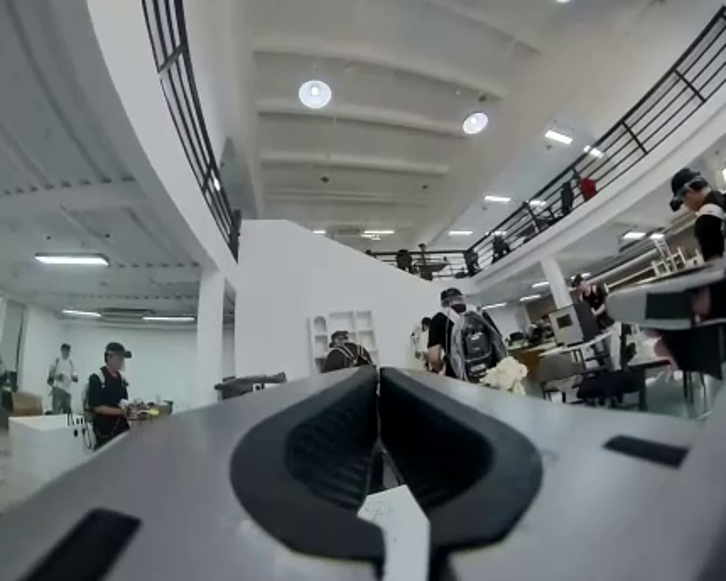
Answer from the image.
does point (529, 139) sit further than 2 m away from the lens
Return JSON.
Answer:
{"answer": true}
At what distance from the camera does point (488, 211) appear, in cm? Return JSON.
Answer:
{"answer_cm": 878.0}
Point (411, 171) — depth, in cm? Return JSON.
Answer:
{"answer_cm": 725.3}
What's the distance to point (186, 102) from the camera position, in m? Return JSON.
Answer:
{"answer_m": 1.810}
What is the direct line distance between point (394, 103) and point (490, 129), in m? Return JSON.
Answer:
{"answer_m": 2.978}
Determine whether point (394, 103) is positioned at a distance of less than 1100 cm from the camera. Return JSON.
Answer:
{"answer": true}
